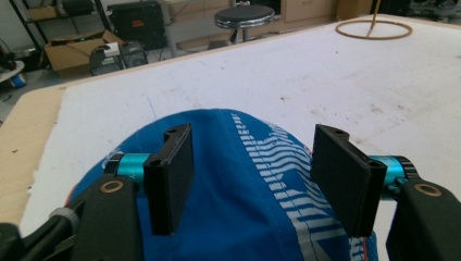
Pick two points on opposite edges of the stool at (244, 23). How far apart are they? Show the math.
True size ≈ 27.4 cm
Endpoints: (217, 26), (271, 21)
Apparent size = √((271 − 217)² + (26 − 21)²) = 54 px
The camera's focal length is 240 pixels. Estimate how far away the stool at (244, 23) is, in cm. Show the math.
Distance = focal length × true size / apparent size = 240 × 27.4 / 54 = 121.8 cm
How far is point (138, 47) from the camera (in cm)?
167.2
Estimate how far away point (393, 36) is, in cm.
49.5
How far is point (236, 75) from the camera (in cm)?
41.2
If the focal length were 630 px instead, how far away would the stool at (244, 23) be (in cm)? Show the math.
Distance = focal length × true size / apparent size = 630 × 27.4 / 54 = 319.7 cm
